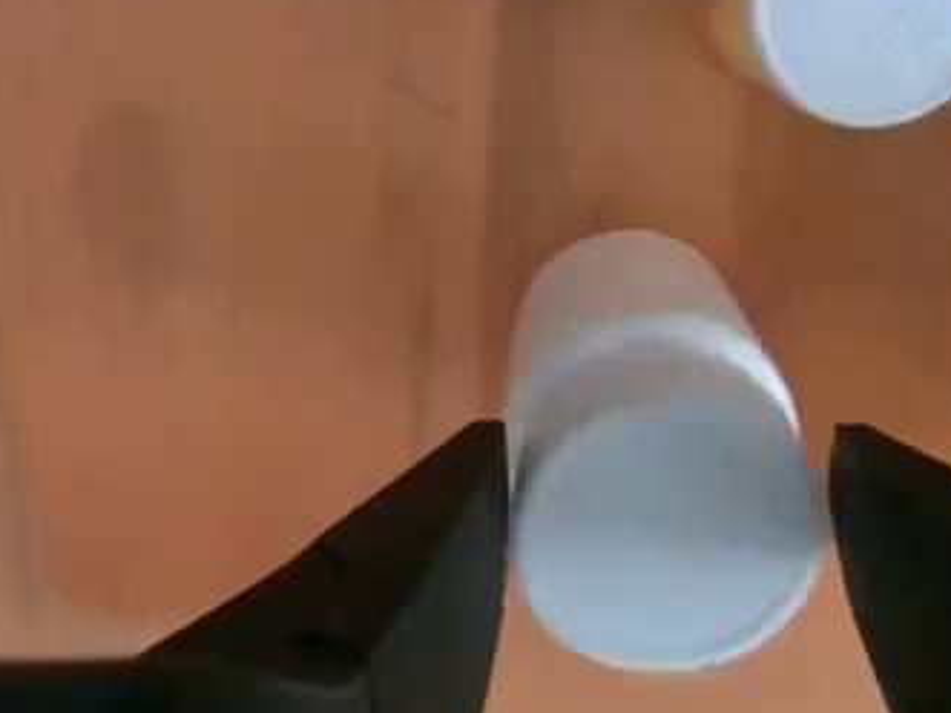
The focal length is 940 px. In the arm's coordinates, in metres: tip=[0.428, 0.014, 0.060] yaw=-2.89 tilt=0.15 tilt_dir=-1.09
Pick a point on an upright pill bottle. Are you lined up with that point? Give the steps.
Upright pill bottle: at (645, 464)
Where the gripper would land: (686, 459)
Offset right in the picture: about -0.005 m
Offset up in the picture: about 0.005 m
Picture right, in the arm's axes = (cos(yaw), sin(yaw)) = (cos(-2.89), sin(-2.89)) = (-0.969, -0.249)
Picture up, in the arm's axes = (-sin(yaw), cos(yaw)) = (0.249, -0.969)
Move = offset right * picture right + offset up * picture up = -0.005 * (-0.969, -0.249) + 0.005 * (0.249, -0.969) = (0.006, -0.004) m
Goal = tip + move = (0.428, 0.014) + (0.006, -0.004) = (0.434, 0.010) m
Distance to move = sqrt(0.006^2 + (-0.004)^2) = 0.007 m
Lined up (within 0.02 m)? 0.007 < 0.02, so yes
